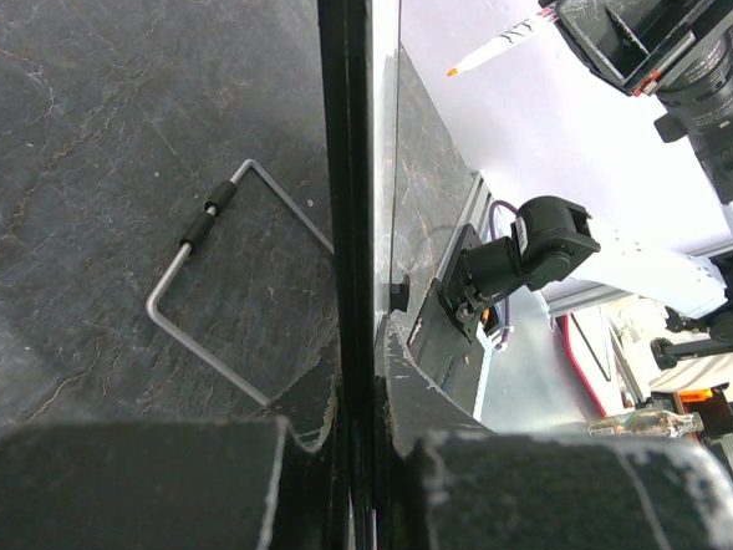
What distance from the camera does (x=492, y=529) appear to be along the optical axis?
0.096 ft

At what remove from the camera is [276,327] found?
306mm

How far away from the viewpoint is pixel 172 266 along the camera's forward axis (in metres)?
0.254

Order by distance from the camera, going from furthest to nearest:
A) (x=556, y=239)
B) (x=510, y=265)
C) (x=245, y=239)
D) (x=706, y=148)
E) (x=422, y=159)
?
1. (x=422, y=159)
2. (x=510, y=265)
3. (x=556, y=239)
4. (x=706, y=148)
5. (x=245, y=239)

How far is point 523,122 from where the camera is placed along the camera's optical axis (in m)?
0.770

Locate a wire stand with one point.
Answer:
[196,229]

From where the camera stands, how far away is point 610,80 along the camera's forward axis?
34.3 centimetres

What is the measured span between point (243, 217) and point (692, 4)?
32.4 cm

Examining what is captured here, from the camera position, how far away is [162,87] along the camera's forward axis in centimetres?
29.1

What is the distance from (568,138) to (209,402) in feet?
2.328

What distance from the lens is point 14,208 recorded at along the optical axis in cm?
20.0

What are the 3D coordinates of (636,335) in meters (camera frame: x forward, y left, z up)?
(1.460, -0.815, -0.182)

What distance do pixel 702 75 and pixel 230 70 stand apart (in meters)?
0.346

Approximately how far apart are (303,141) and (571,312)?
0.757m

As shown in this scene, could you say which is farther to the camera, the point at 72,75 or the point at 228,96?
the point at 228,96

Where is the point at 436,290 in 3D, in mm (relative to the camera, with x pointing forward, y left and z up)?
(526, -75, -17)

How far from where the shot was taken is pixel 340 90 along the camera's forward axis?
0.199ft

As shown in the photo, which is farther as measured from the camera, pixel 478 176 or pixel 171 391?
pixel 478 176
